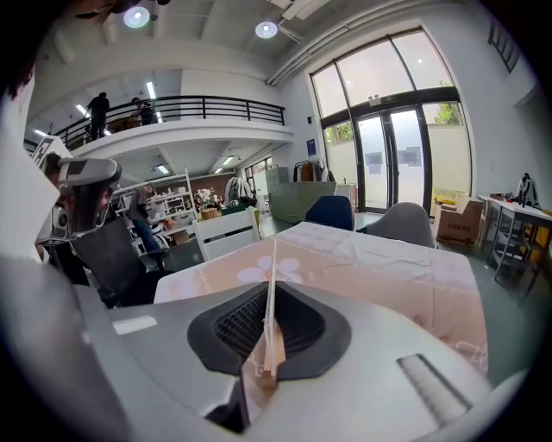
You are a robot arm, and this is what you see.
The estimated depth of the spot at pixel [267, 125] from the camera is 3344 millimetres.
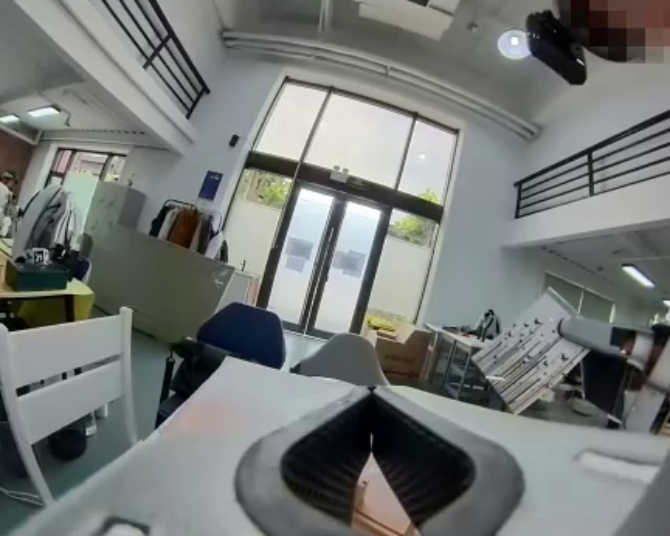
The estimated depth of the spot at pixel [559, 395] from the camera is 3105 millimetres.
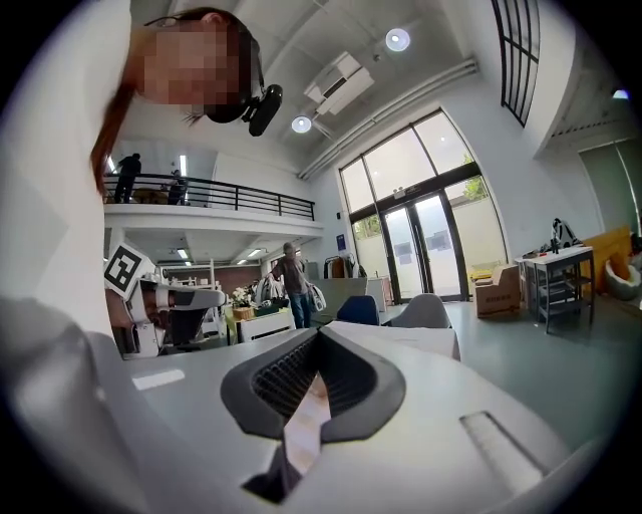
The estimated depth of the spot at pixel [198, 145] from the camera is 3171 millimetres.
